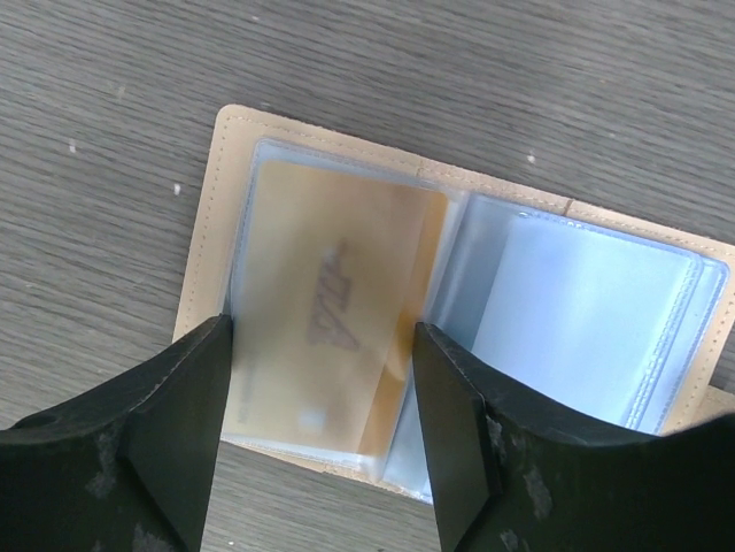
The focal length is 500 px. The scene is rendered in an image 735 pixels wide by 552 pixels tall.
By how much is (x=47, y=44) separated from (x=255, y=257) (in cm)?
8.7

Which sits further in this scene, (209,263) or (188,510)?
(209,263)

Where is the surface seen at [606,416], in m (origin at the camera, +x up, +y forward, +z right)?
(-0.042, 0.154, 0.071)

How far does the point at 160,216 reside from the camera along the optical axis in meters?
0.15

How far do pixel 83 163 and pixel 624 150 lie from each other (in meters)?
0.16

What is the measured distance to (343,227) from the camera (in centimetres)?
14.3

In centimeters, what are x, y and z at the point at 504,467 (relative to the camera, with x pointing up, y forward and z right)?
(-2.7, 7.3, 2.0)

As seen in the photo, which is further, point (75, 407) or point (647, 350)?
point (647, 350)

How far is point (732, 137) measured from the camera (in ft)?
0.47

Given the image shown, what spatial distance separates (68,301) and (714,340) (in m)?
0.20

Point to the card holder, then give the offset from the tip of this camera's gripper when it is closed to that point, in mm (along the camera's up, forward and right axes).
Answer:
(204, 231), offset (31, -1, -35)

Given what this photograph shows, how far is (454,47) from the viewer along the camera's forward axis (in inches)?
5.45

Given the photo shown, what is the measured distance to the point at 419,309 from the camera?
0.15m

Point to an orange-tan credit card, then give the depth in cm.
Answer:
[345,276], 14.6 cm

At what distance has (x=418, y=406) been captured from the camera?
0.14m

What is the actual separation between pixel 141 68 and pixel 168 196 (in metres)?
0.04

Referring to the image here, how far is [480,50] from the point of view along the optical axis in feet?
0.46

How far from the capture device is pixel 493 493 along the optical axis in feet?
0.25
